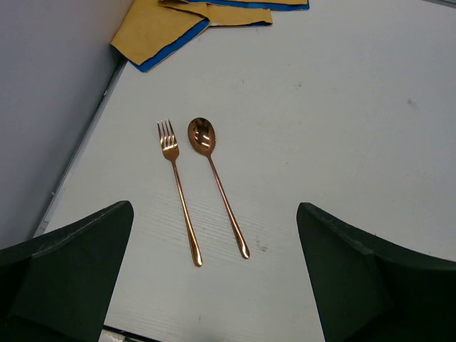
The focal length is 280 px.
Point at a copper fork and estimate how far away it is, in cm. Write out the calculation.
Position in the image: (168, 142)
Edge pixels: (163, 121), (199, 266)
Span in pixels = sqrt((199 - 163)**2 + (266 - 121)**2) = 149 px
Actual span ~ 21.6 cm
Depth = focal length * actual span / span in pixels = 280 * 21.6 / 149 = 40.6 cm
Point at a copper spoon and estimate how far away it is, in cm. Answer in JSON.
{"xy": [201, 133], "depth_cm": 39.7}
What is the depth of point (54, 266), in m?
0.083
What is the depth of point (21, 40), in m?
0.296
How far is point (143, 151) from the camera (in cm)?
40.5
